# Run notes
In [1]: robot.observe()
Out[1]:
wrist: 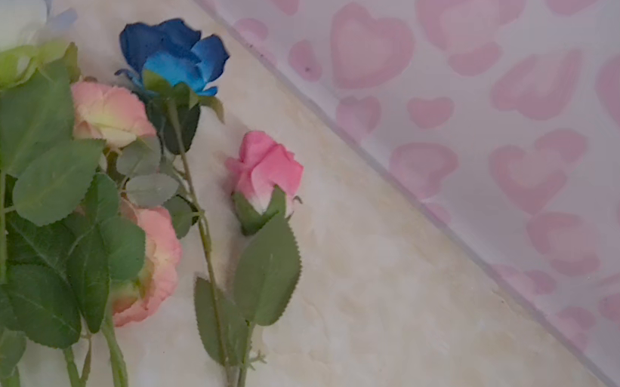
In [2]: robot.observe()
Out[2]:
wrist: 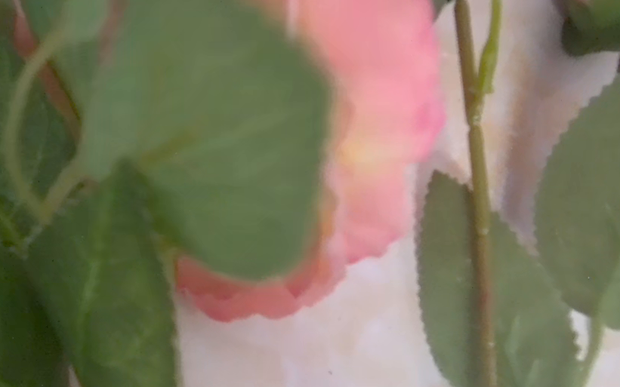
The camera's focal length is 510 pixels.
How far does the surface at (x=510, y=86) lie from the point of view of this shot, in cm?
15.8
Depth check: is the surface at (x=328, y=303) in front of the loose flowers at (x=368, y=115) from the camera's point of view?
No.
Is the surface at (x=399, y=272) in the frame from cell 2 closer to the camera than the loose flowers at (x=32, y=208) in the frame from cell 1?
Yes.
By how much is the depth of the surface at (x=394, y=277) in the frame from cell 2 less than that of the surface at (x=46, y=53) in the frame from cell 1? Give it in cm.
10.6
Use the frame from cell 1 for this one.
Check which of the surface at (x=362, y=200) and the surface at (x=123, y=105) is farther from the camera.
surface at (x=362, y=200)
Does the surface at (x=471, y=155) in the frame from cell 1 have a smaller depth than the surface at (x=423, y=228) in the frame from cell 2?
No.
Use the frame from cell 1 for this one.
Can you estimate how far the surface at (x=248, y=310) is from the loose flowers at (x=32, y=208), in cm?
14.7
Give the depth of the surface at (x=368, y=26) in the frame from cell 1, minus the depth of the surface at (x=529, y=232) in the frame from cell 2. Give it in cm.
32.3
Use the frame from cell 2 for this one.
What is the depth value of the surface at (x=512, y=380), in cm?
13.1
